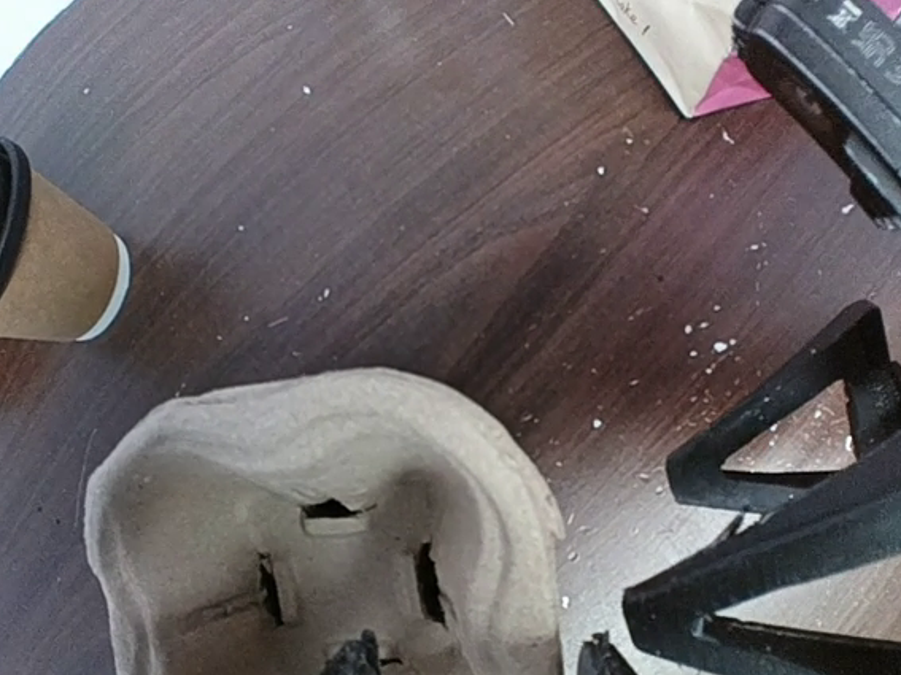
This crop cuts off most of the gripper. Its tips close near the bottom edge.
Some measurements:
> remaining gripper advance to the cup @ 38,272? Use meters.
0.105 meters
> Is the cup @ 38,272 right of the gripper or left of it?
left
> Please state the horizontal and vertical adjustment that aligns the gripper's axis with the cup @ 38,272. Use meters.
left: 0.180 meters, up: 0.062 meters
